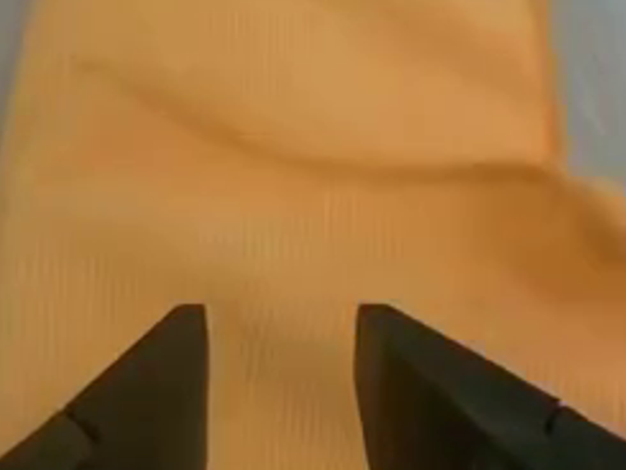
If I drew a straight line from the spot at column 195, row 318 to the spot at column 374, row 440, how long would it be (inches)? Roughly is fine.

1in.

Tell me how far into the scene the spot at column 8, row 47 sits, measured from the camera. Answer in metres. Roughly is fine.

0.20m.

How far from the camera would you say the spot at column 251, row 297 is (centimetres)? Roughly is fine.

19cm.

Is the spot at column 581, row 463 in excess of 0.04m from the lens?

Yes.

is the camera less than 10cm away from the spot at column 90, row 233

No.

